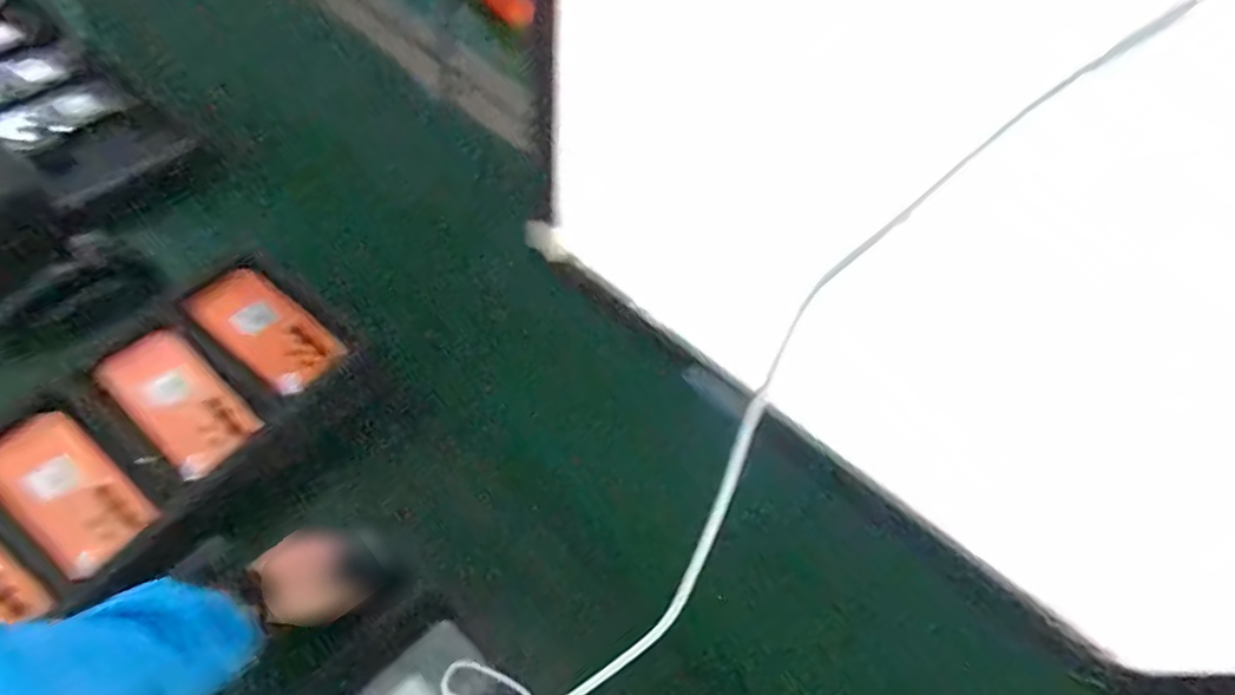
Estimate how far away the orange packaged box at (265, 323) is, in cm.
78.2
